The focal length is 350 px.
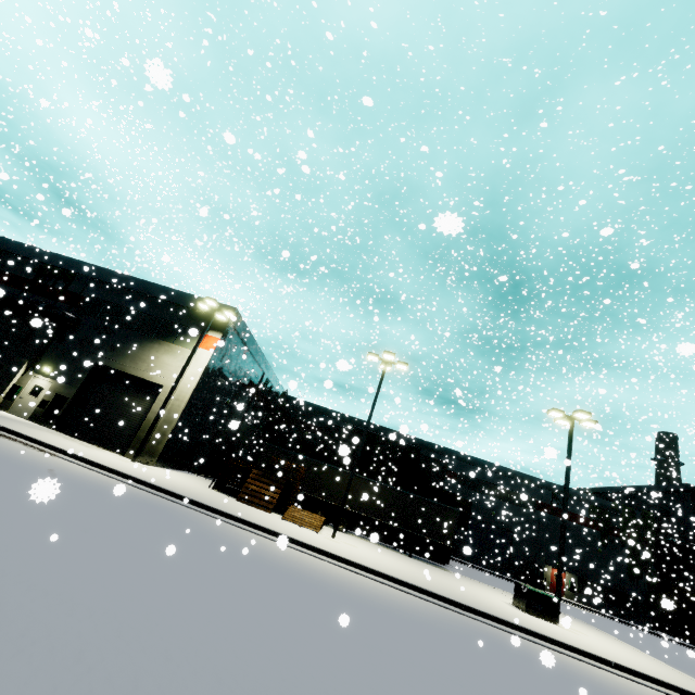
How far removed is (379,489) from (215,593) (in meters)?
21.0

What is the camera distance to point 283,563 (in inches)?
396

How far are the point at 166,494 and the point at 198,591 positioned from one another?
8.93 m

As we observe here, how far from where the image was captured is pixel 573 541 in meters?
37.9

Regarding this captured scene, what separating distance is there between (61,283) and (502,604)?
109ft

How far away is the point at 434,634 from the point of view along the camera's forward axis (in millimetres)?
8406

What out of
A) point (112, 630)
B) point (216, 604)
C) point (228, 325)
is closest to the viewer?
point (112, 630)

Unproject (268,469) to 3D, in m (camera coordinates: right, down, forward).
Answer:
(-4.48, 6.95, 19.77)

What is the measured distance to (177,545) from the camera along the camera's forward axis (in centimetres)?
808

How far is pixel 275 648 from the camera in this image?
498cm

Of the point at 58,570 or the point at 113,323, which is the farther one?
the point at 113,323

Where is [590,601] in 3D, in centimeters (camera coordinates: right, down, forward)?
(2497, 2609, 3575)

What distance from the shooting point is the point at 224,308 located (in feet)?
71.2

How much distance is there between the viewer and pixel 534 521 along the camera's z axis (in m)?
38.6

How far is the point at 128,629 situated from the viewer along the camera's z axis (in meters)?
4.19

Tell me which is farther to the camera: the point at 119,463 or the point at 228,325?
the point at 228,325

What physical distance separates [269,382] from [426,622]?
2957 centimetres

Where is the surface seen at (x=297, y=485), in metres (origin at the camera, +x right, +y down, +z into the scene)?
(-3.00, 8.23, 20.66)

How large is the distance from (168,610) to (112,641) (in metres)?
1.21

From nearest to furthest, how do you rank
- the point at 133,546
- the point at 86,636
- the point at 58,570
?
the point at 86,636
the point at 58,570
the point at 133,546

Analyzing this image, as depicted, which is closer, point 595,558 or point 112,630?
point 112,630

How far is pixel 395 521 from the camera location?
81.5ft

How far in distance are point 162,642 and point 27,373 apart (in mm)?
25833
